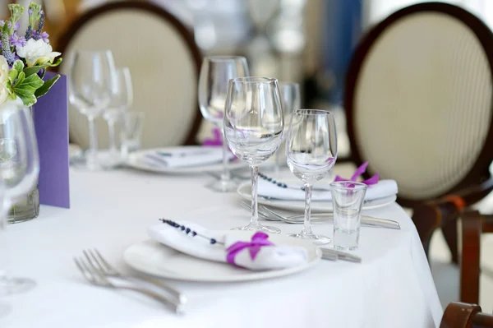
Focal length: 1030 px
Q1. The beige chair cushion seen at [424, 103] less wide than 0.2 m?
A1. No

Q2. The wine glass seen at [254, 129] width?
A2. 0.08 m

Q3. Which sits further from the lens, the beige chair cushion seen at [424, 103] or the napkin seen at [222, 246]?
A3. The beige chair cushion

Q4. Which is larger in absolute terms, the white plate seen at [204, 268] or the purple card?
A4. The white plate

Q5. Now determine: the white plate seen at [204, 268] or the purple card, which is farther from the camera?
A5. The purple card

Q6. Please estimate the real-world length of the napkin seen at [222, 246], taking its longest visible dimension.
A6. 0.21 m

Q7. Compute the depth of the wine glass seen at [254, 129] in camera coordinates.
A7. 1.46 m

